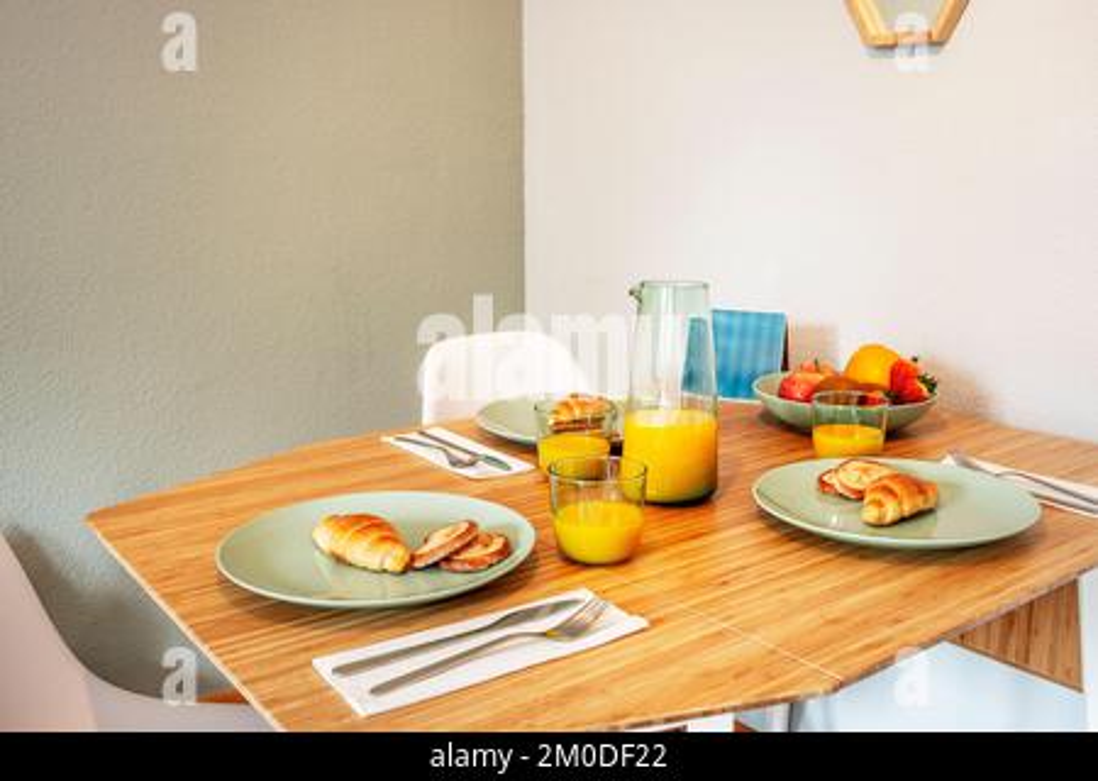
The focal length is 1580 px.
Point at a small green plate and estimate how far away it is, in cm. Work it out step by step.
Pixel: (337, 584)
Opposite edges: (218, 562), (535, 535)
Span in pixels = √((535 - 218)² + (562 - 535)²) = 318 px
Physical span ≈ 25.6 cm
Distance = focal length × physical span / span in pixels = 1580 × 25.6 / 318 = 127.2 cm
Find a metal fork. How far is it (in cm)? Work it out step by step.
Pixel: (477, 650)
Opposite edges: (369, 691), (606, 606)
Span in pixels = √((606 - 369)² + (691 - 606)²) = 252 px
Physical span ≈ 18.8 cm
Distance = focal length × physical span / span in pixels = 1580 × 18.8 / 252 = 117.9 cm
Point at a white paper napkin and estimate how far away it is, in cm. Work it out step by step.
Pixel: (472, 667)
Opposite edges: (333, 687), (642, 618)
Span in pixels = √((642 - 333)² + (687 - 618)²) = 317 px
Physical span ≈ 22.7 cm
Distance = focal length × physical span / span in pixels = 1580 × 22.7 / 317 = 113.1 cm
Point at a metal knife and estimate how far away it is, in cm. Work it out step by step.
Pixel: (450, 638)
Opposite edges: (333, 674), (581, 601)
Span in pixels = √((581 - 333)² + (674 - 601)²) = 259 px
Physical span ≈ 19.5 cm
Distance = focal length × physical span / span in pixels = 1580 × 19.5 / 259 = 119.0 cm
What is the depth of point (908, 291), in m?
1.988
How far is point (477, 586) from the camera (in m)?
1.215
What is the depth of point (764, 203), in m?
2.200
